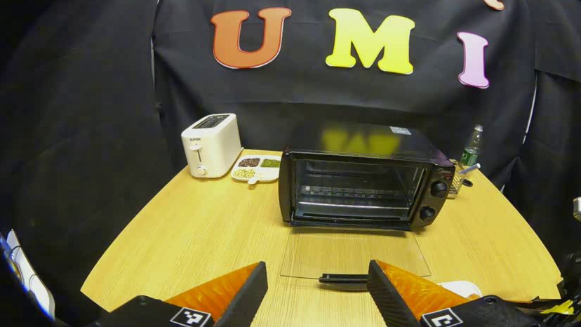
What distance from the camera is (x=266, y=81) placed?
769 millimetres

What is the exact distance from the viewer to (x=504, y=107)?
0.629m

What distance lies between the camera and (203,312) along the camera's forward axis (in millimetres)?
71

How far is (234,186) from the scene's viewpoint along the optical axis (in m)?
0.597

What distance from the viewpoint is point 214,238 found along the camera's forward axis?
420 mm

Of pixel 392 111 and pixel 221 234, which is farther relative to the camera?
pixel 392 111

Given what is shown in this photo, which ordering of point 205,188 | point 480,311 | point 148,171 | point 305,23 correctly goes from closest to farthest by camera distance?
point 480,311 → point 205,188 → point 305,23 → point 148,171

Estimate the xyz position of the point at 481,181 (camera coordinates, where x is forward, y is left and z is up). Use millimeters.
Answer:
(574, -640, -57)

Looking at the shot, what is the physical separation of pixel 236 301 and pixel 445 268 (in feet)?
1.370

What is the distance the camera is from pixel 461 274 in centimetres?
29.3

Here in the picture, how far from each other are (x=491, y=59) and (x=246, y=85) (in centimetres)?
100.0

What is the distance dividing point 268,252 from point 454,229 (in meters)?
0.419

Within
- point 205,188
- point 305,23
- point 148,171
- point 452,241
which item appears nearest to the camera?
point 452,241

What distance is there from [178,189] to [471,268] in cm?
73.5

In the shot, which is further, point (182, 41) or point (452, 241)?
point (182, 41)

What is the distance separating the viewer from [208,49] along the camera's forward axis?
0.705 metres

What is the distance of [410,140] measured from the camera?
43.2 centimetres

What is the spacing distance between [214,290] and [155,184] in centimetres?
87.8

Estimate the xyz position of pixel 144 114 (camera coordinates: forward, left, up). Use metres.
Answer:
(0.692, 0.545, 0.214)

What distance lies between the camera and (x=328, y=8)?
0.620 m

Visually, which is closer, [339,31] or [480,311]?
[480,311]

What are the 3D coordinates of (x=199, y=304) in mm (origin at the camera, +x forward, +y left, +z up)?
(83, 47, -75)

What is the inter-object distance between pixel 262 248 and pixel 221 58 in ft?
2.392
